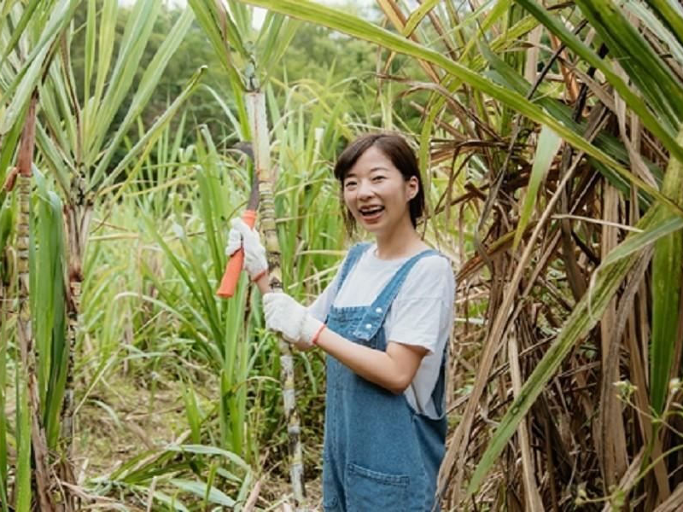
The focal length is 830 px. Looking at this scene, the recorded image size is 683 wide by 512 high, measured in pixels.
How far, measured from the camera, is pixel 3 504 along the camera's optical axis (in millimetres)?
1305

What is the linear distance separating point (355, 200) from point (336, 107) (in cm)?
103

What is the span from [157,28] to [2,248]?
14.5m

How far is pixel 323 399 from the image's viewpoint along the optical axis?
7.86ft

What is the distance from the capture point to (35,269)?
1323 mm

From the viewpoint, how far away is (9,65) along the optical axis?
4.49 feet

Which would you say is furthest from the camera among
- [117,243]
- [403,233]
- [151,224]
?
[117,243]

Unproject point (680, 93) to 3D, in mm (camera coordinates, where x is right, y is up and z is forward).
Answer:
(266, 127, 652)

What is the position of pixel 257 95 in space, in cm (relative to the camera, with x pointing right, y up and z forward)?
(-13, 25, 129)

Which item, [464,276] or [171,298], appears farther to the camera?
[171,298]

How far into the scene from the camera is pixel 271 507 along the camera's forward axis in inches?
67.8

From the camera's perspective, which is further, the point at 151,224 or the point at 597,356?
the point at 151,224

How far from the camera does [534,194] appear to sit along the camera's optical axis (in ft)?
2.78

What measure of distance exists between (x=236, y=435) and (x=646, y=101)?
1366mm

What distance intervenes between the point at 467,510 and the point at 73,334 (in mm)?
763

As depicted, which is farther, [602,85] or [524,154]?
[524,154]

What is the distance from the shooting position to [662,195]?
0.69 m

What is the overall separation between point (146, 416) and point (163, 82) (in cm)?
1563

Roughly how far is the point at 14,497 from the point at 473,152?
1033mm

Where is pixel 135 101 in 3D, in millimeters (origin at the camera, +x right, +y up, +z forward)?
(-379, 285, 1533)

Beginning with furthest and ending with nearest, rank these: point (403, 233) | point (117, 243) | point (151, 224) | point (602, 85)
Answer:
1. point (117, 243)
2. point (151, 224)
3. point (403, 233)
4. point (602, 85)

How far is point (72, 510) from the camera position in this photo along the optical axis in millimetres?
1495

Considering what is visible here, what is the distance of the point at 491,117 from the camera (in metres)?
1.61
